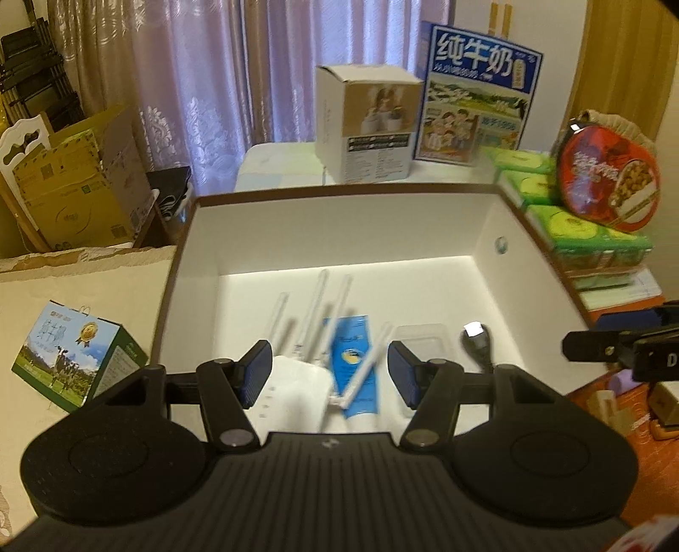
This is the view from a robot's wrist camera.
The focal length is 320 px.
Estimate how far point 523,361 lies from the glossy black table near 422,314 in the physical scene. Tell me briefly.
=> I'd need a view that shows the glossy black table, and this one doesn't.
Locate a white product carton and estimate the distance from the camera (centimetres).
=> 369,128, 44.4 centimetres
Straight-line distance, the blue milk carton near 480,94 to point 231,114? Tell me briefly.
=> distance from the blue milk carton near 480,94 to point 231,114 is roughly 120.3 centimetres
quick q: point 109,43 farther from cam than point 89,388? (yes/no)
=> Yes
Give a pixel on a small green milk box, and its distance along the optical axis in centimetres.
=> 77,353, 43.9 centimetres
